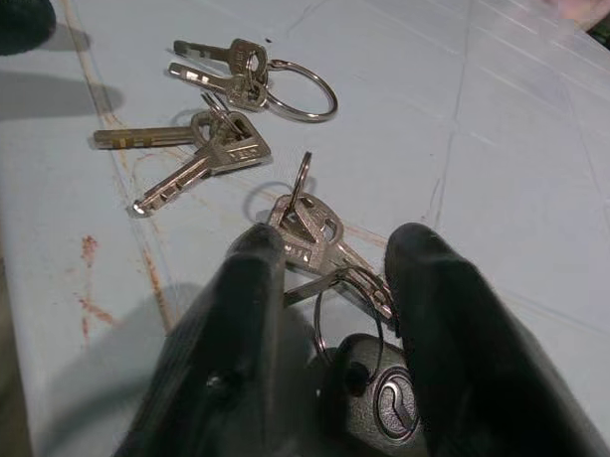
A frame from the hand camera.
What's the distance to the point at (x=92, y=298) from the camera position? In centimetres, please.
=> approximately 10.2 centimetres
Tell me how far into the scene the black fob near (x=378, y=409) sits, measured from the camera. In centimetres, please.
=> approximately 9.9 centimetres
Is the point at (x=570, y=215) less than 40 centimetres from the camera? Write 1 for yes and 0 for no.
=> 1
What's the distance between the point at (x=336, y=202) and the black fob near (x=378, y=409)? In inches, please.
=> approximately 3.0 inches
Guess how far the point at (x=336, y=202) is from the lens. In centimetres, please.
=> approximately 15.3 centimetres
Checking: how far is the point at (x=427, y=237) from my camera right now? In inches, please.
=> approximately 4.0 inches
